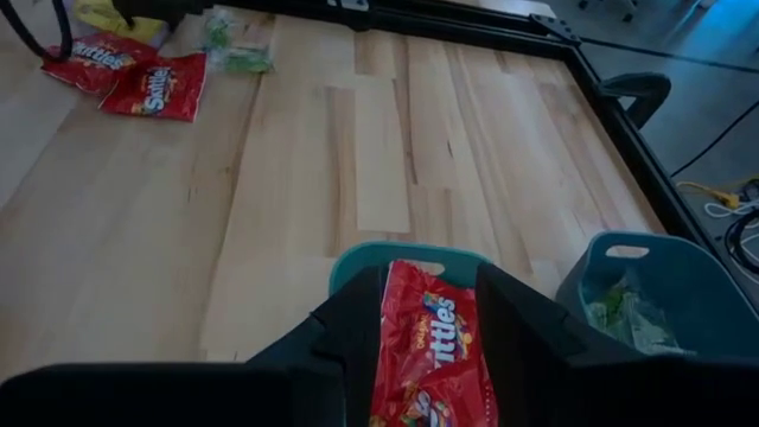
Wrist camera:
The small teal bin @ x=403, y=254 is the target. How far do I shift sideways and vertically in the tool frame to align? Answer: Right 0.1 centimeters and down 4.3 centimeters
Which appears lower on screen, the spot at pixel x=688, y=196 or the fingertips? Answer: The fingertips
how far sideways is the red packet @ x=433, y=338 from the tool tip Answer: Right 1.5 centimeters
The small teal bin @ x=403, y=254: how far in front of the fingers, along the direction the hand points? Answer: 10.5 centimeters
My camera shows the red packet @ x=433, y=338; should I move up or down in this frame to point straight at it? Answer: Down
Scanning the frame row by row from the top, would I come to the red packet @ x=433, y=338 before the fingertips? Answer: No
